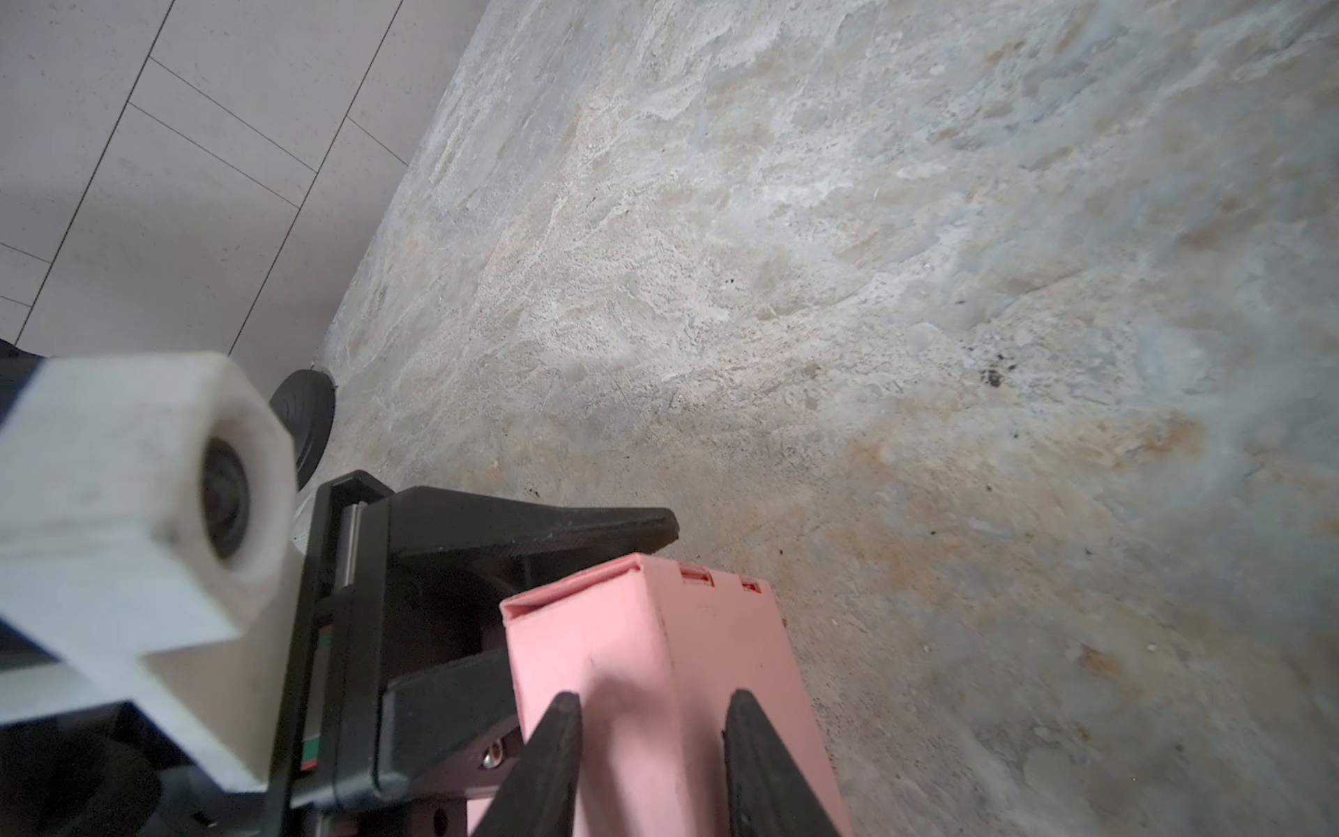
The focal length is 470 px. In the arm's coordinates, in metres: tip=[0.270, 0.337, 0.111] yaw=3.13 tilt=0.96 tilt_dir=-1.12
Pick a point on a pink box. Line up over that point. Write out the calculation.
Pink box: pixel (648, 635)
Going straight down, the gripper lands at: (639, 720)
Error right in the image: about 0.005 m
Error up in the image: about 0.015 m
Image right, in the arm's axes = (cos(yaw), sin(yaw)) = (cos(3.13), sin(3.13)) = (-1.000, 0.012)
Image up, in the arm's axes = (-sin(yaw), cos(yaw)) = (-0.012, -1.000)
Move = error right * image right + error up * image up = 0.005 * (-1.000, 0.012) + 0.015 * (-0.012, -1.000) = (-0.005, -0.015) m
Target = tip + move = (0.270, 0.337) + (-0.005, -0.015) = (0.265, 0.322) m
Distance to move = sqrt((-0.005)^2 + (-0.015)^2) = 0.016 m
Lined up already (within 0.02 m)? 0.016 < 0.02, so yes
